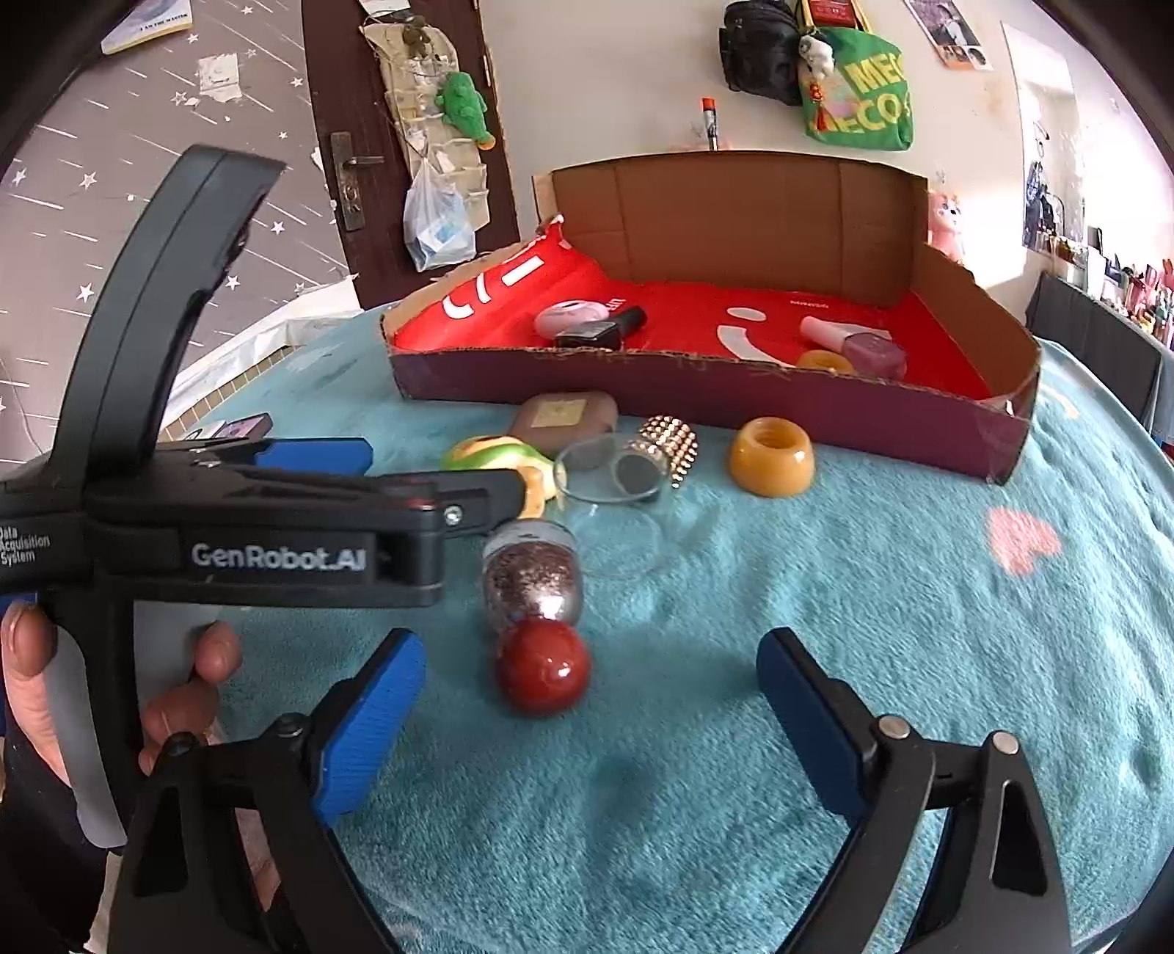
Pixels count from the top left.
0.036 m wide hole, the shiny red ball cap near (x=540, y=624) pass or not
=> yes
